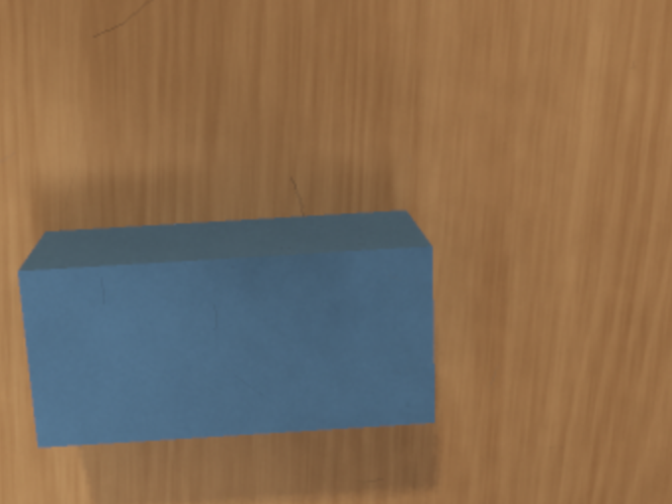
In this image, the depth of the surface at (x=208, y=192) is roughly 7 inches.
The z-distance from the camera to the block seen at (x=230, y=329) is 6 inches.
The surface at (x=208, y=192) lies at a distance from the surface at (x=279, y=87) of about 1 inch.
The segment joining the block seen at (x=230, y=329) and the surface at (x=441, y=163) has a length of 2 inches.
